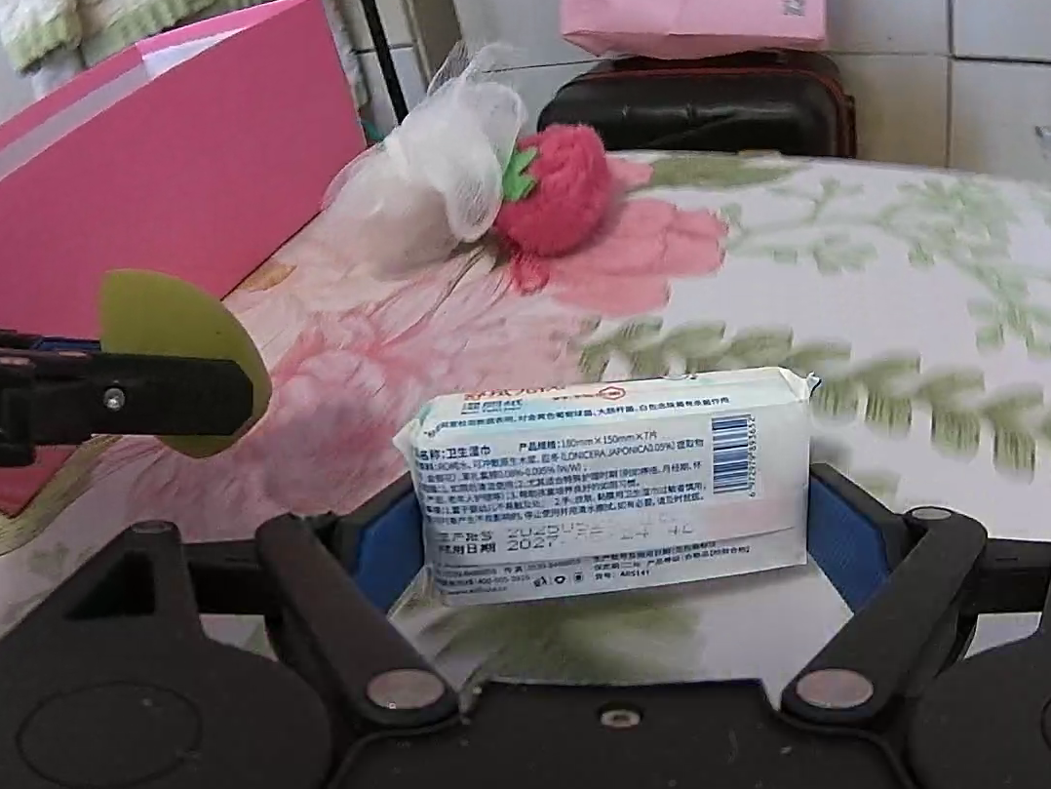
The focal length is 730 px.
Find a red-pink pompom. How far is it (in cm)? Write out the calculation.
Pixel: (565, 208)
Edges: (541, 257), (580, 126)
Apparent size = √((580 - 541)² + (257 - 126)²) = 137 px
Real size ≈ 5.7 cm
Distance from the camera = focal length · real size / apparent size = 730 · 5.7 / 137 = 30.4 cm
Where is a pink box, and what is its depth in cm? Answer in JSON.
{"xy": [186, 154], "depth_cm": 28.1}
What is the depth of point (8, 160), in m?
0.333
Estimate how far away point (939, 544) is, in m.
0.086
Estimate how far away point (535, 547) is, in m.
0.126
